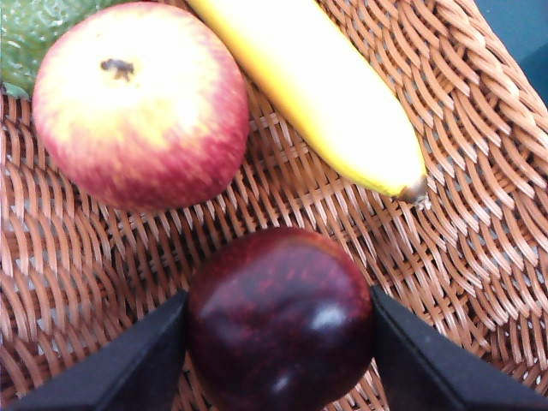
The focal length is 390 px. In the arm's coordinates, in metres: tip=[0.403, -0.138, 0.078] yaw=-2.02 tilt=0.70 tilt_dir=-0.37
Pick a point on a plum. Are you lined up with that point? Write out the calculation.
Plum: pixel (280, 317)
Where the gripper would land, going straight down: (283, 299)
Gap right in the image ≈ 0.001 m
Gap up in the image ≈ -0.006 m
Image right, in the arm's axes = (cos(yaw), sin(yaw)) = (cos(-2.02), sin(-2.02)) = (-0.434, -0.901)
Image up, in the arm's axes = (-sin(yaw), cos(yaw)) = (0.901, -0.434)
Move = gap right × image right + gap up × image up = 0.001 × (-0.434, -0.901) + (-0.006) × (0.901, -0.434) = (-0.006, 0.002) m
Target = tip + move = (0.403, -0.138) + (-0.006, 0.002) = (0.397, -0.136) m
Distance to move = √((-0.006)² + 0.002²) = 0.006 m
Lined up (within 0.02 m)? 0.006 < 0.02, so yes
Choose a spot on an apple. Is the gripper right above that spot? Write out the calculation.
Apple: pixel (140, 103)
Where the gripper would land, going straight down: (283, 299)
Gap right in the image ≈ -0.039 m
Gap up in the image ≈ 0.054 m
Image right, in the arm's axes = (cos(yaw), sin(yaw)) = (cos(-2.02), sin(-2.02)) = (-0.434, -0.901)
Image up, in the arm's axes = (-sin(yaw), cos(yaw)) = (0.901, -0.434)
Move = gap right × image right + gap up × image up = -0.039 × (-0.434, -0.901) + 0.054 × (0.901, -0.434) = (0.066, 0.012) m
Target = tip + move = (0.403, -0.138) + (0.066, 0.012) = (0.469, -0.126) m
Distance to move = √(0.066² + 0.012²) = 0.067 m
Lined up (within 0.02 m)? 0.067 ≥ 0.02, so no
